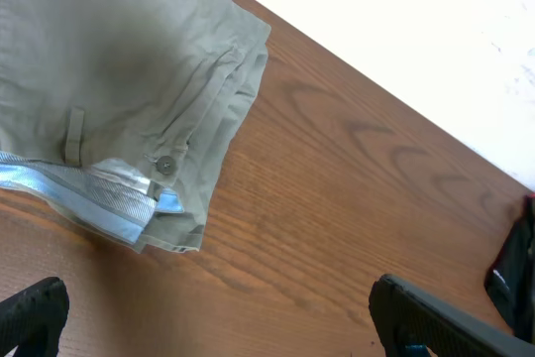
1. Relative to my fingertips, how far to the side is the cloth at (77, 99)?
Left: 11.8 centimetres
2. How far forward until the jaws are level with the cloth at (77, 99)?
Approx. 19.6 centimetres
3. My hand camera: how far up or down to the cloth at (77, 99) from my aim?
Up: 1.5 centimetres
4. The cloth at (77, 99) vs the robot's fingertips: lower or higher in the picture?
Higher
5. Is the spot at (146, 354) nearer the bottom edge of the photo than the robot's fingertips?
Yes
